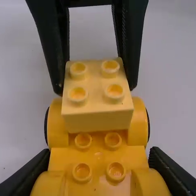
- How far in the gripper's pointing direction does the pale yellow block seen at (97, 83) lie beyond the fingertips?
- around 0.6cm
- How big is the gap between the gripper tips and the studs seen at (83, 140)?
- around 1.7cm
